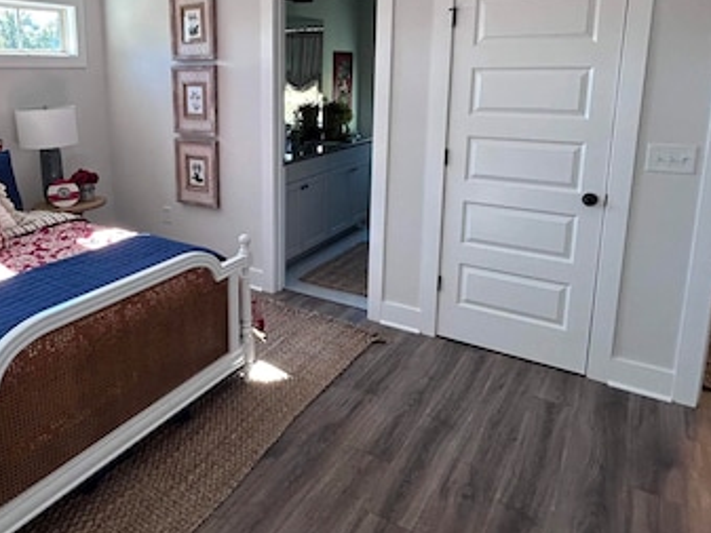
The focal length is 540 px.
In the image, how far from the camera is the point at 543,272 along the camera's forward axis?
10.1ft

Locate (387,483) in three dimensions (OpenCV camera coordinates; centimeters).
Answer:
(8, 80, 231)

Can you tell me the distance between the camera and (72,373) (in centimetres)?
179

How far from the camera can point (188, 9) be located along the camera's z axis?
11.0 feet

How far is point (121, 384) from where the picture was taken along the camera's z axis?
2.02m

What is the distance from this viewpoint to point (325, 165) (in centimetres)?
448

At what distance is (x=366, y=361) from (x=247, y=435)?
0.88 meters

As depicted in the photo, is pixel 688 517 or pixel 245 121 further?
pixel 245 121

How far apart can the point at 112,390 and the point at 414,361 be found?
168 cm

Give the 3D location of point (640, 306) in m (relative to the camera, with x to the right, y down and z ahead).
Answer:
(1.29, 0.14, 2.95)

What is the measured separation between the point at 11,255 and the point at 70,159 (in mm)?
1708

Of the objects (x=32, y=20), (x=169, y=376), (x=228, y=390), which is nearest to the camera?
(x=169, y=376)

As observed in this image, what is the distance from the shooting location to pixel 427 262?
10.8ft

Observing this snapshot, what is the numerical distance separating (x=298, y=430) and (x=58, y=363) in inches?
44.8

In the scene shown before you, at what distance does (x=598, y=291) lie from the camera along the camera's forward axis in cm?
299

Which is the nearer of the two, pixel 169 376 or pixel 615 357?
pixel 169 376

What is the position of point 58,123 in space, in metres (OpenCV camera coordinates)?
(-2.00, -0.95, 3.24)

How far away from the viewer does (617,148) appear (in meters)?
2.73

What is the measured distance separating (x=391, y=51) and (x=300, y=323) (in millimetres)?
1702

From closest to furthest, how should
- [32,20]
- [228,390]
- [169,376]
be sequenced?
[169,376], [228,390], [32,20]

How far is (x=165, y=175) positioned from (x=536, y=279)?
8.57 feet

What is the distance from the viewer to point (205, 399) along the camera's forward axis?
2.64 metres

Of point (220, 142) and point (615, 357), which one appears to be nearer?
point (615, 357)
